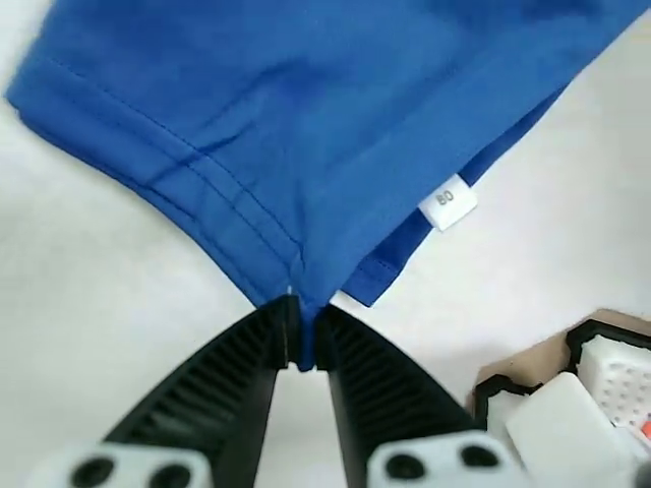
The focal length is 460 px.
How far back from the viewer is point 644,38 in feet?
0.561

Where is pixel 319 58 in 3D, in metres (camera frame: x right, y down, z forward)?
(-0.002, -0.063, 0.157)

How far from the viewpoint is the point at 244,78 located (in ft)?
0.524

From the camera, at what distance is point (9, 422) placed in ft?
0.746

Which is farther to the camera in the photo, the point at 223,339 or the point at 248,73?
the point at 248,73

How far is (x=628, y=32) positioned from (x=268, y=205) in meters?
0.148

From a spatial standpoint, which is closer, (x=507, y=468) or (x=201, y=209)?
(x=507, y=468)

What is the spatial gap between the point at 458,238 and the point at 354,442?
0.138 metres

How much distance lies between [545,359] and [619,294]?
5.1 cm

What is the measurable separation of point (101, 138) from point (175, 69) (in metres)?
0.036

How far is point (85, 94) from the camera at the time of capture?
159 millimetres

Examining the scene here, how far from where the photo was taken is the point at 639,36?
17.0cm

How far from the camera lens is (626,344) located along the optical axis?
9.37 inches

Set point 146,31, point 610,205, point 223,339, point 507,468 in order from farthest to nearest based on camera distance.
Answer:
point 610,205 > point 146,31 > point 223,339 > point 507,468

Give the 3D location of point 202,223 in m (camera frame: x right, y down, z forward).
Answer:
(-0.047, -0.008, 0.176)

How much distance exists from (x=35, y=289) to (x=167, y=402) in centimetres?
14.1

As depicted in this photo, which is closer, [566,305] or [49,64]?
[49,64]

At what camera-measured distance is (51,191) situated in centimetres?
17.7

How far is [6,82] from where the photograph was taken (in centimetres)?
15.8

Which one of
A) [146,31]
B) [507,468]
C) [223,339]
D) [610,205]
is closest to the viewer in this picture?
[507,468]

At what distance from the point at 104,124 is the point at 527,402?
222mm

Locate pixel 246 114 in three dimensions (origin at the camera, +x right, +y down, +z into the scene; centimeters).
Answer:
(-2.8, -4.6, 16.5)

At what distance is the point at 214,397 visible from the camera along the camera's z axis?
0.297ft
